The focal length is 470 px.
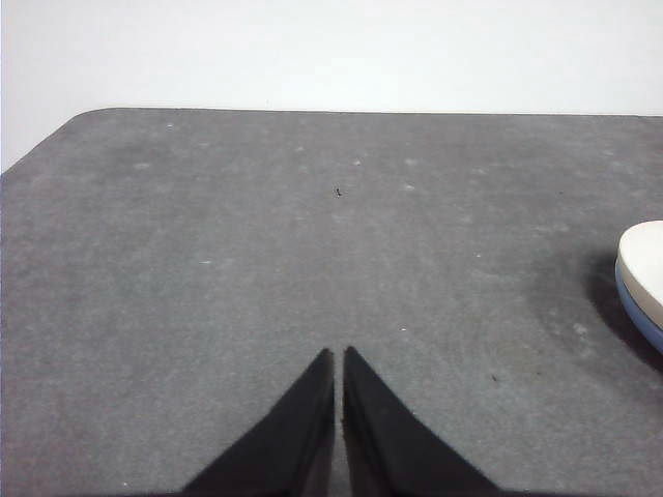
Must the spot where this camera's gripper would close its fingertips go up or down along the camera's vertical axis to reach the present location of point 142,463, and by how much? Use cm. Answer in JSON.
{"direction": "down", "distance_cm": 7.2}

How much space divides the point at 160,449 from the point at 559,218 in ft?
1.281

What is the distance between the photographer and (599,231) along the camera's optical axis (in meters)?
0.433

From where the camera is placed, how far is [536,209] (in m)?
0.465

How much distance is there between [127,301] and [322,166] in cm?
28.1

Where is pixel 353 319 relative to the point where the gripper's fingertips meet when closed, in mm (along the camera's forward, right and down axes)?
(194, 9, 18)

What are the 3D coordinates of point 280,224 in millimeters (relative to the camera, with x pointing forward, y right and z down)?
(421, -53, -22)

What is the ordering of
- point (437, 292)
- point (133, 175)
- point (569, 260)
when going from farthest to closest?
point (133, 175)
point (569, 260)
point (437, 292)

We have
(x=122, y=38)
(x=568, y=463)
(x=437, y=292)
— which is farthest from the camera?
(x=122, y=38)

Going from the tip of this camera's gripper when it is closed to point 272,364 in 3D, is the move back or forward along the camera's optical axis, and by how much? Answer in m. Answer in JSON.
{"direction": "forward", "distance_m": 0.157}

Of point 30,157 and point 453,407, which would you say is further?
point 30,157

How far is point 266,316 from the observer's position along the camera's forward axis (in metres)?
0.317

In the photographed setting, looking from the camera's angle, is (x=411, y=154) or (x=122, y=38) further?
(x=122, y=38)

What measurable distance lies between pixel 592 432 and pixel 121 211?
39.7 centimetres

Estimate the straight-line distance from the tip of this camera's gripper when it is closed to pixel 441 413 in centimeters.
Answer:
15.4

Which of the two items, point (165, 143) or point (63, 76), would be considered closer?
point (165, 143)

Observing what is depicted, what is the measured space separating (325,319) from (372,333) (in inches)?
1.31

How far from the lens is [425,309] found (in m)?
0.329

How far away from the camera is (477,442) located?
24.1 centimetres

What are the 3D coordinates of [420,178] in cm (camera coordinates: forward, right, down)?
(51.7, 8.9, -7.8)

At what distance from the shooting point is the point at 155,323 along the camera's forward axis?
1.005 ft

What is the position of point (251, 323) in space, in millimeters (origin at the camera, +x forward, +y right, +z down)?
(310, -58, 49)

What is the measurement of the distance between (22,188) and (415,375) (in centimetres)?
41.6

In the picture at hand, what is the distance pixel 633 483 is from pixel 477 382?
3.37 inches

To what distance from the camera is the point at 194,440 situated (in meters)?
0.236

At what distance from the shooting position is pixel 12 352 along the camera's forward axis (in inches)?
11.03

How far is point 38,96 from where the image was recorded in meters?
0.665
